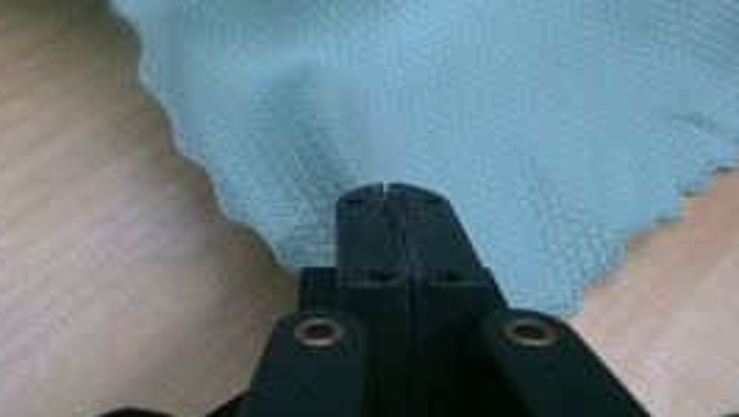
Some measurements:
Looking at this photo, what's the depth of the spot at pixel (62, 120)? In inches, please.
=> 5.6
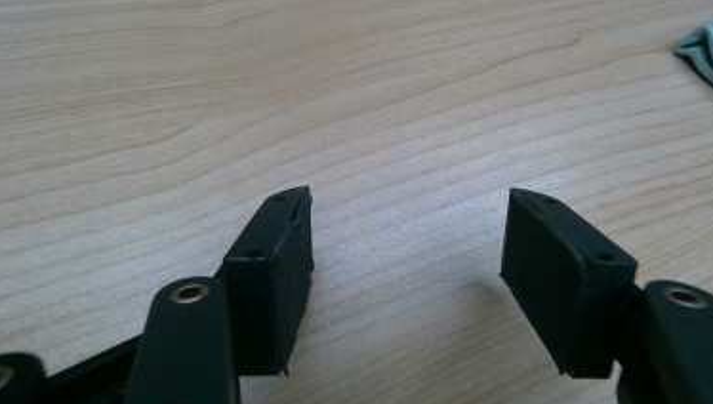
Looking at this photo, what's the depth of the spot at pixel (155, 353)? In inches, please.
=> 2.2
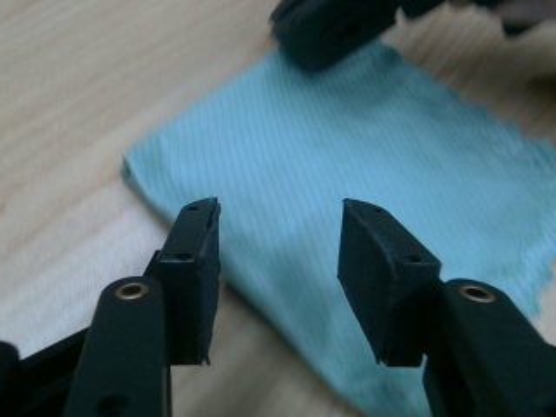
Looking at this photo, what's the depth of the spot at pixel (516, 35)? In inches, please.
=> 7.0
